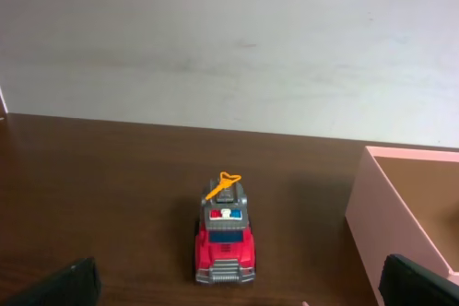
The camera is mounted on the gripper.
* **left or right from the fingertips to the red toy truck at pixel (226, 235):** Left
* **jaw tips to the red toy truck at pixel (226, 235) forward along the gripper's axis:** 15.1 centimetres
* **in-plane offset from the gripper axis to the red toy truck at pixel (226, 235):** Left by 1.5 centimetres, down by 10.8 centimetres
